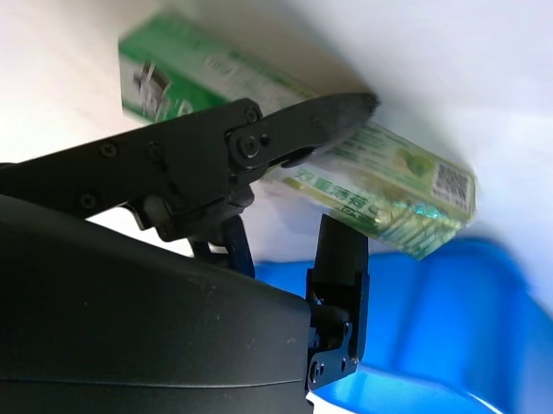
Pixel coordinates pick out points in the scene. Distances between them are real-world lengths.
How far is it from the spot at pixel (489,323) over to the spot at pixel (442,256)?
~3.9 cm
I want to know how far the spot at pixel (452,157) is from the camera.
I'd say 15.2 cm.
how far the spot at pixel (460,338) from the spot at pixel (452,157)
Somewhere around 8.4 cm.
Is it the spot at pixel (424,129) or the spot at pixel (460,338) that's farther from the camera?
The spot at pixel (460,338) is the more distant one.
Tell me the distance from the camera to the spot at pixel (316,69).
Roughly 13.9 cm.
need distance the spot at pixel (316,69) to the spot at pixel (49,301)
About 11.9 cm.
The spot at pixel (49,301) and the spot at pixel (489,323): how much farther off is the second one?
It's 12.3 cm deeper.
